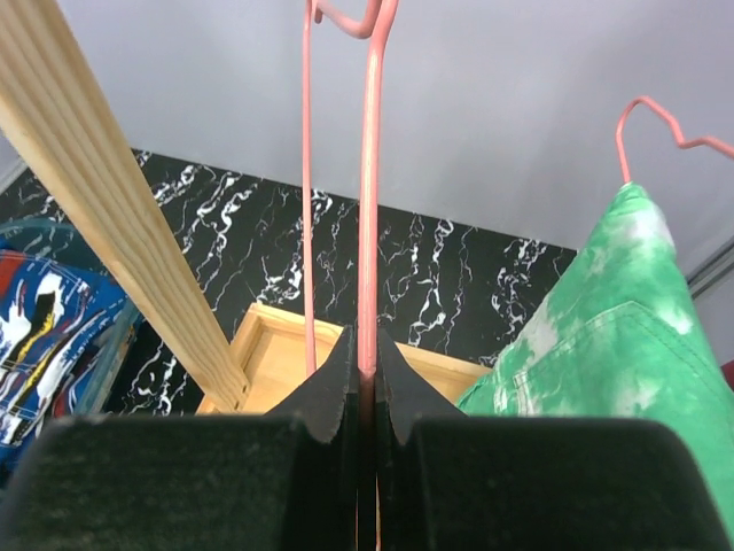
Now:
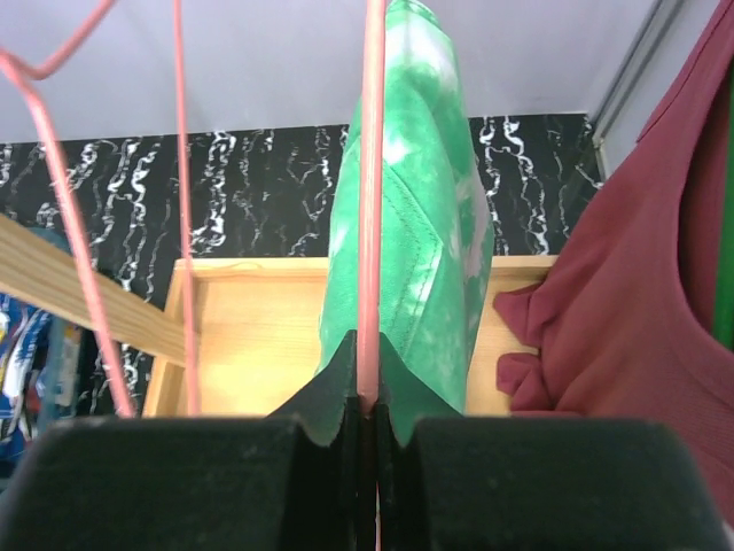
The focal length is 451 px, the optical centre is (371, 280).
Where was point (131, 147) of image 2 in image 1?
[229, 180]
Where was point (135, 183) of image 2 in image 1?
[224, 214]
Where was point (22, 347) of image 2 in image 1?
[70, 346]
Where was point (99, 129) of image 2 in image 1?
[206, 155]
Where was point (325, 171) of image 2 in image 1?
[414, 257]
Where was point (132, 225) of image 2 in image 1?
[210, 254]
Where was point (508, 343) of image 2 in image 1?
hidden
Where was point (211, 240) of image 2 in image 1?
[285, 292]
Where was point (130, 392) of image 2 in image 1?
hidden
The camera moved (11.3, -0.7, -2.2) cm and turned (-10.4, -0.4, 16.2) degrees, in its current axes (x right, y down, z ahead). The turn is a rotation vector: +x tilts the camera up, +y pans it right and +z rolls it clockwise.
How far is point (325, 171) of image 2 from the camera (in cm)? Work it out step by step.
In image 1: (414, 257)
Lens distortion: small
Corrected for the turn = (414, 257) rotated by (10.4, 0.4, -16.2) degrees = (398, 162)
Shift in x = 398 - 325 = 73 px
Pixels from centre = 398 - 371 = 27 px
Depth = (focal length * move right - pixels from centre * move ahead) / shift = (451 * 11.3 - 27 * (-2.2)) / 73 = (5096.3 - (-59.4)) / 73 = 5155.7 / 73 = 70.6 cm
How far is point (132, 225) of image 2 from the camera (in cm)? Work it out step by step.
In image 1: (210, 254)
Lens distortion: small
Corrected for the turn = (210, 254) rotated by (10.4, 0.4, -16.2) degrees = (198, 218)
Shift in x = 198 - 132 = 66 px
Pixels from centre = 198 - 371 = -173 px
Depth = (focal length * move right - pixels from centre * move ahead) / shift = (451 * 11.3 - (-173) * (-2.2)) / 66 = (5096.3 - 380.6) / 66 = 4715.7 / 66 = 71.5 cm
